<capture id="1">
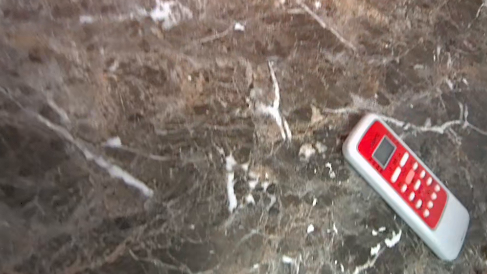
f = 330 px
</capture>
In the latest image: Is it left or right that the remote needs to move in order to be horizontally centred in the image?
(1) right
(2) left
2

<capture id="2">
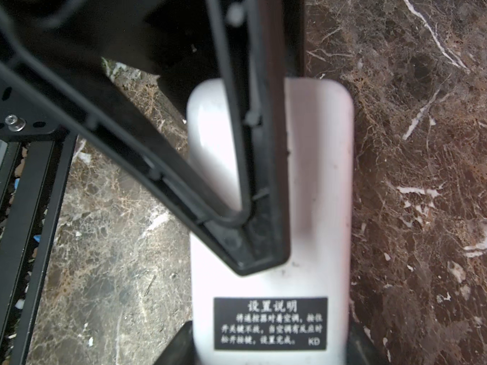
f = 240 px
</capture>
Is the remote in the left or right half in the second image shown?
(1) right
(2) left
1

